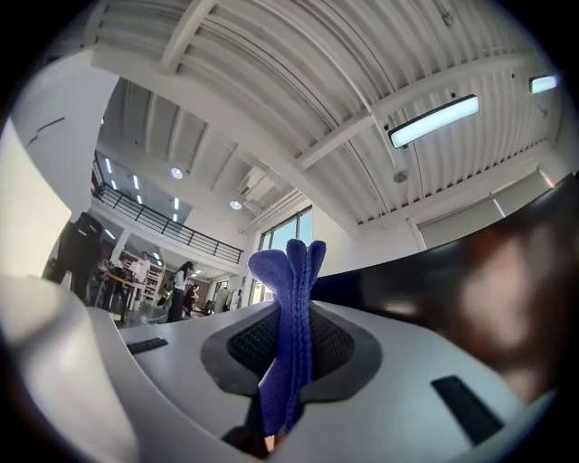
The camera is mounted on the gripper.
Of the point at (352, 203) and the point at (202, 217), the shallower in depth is the point at (352, 203).
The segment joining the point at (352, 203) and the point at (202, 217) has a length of 657 centimeters.
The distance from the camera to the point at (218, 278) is 747 centimeters.
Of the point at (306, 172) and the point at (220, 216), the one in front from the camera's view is the point at (306, 172).
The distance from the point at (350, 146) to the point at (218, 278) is 887 centimeters.
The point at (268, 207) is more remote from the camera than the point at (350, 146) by 502 centimeters.
